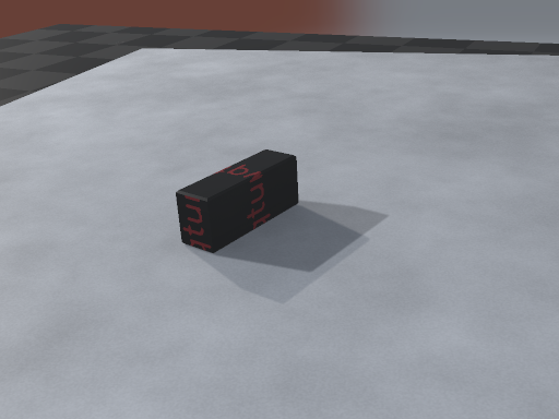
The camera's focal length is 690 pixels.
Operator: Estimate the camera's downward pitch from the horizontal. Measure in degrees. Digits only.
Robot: 24
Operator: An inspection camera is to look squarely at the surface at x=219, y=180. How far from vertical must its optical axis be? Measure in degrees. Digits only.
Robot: 0
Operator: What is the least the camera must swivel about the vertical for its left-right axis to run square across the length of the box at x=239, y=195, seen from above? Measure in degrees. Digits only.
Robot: 39
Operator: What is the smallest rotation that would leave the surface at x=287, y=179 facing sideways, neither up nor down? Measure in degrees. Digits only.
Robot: 0
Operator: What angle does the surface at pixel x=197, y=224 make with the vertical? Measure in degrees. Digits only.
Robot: 0
